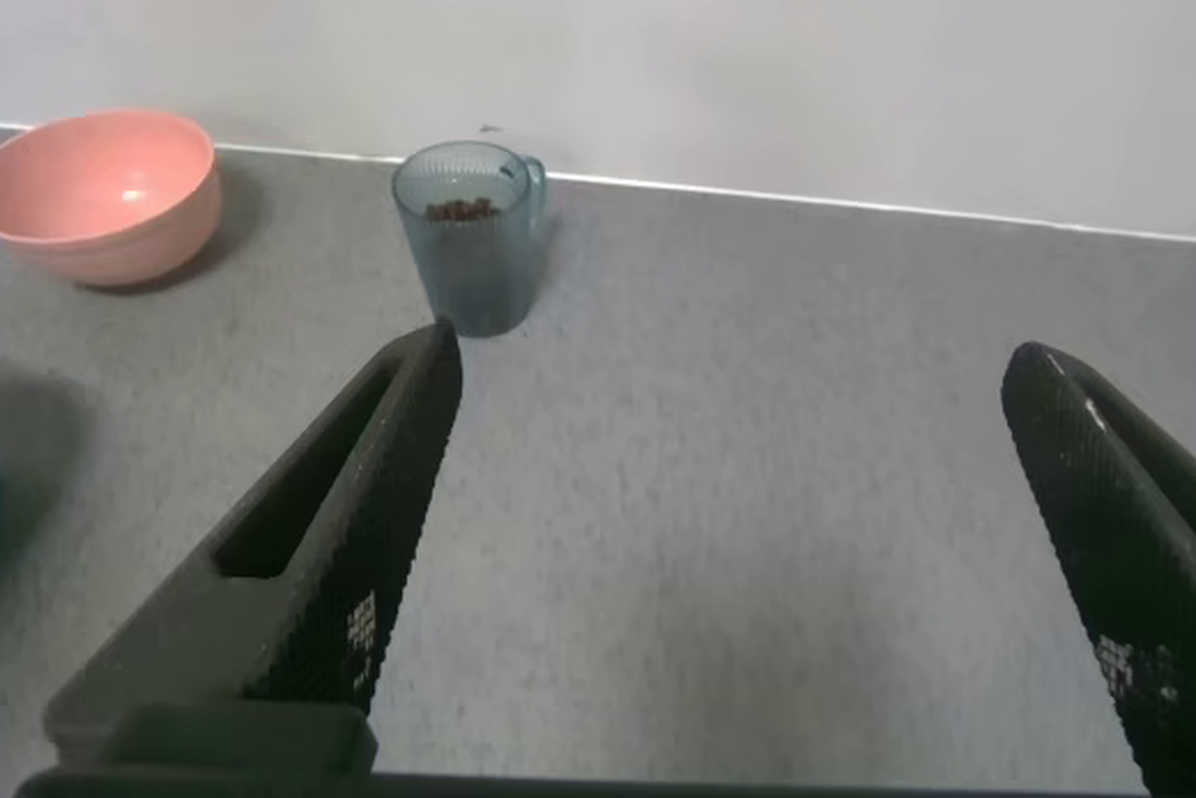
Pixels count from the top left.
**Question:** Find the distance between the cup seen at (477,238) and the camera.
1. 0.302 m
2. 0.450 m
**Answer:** 2

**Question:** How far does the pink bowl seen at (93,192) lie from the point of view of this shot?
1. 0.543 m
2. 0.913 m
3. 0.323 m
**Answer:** 1

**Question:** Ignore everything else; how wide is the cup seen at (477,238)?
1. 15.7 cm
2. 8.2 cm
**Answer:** 2

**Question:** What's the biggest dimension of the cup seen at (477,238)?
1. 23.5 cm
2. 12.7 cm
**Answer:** 2

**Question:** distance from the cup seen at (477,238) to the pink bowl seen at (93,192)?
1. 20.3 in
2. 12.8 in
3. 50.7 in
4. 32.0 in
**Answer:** 2

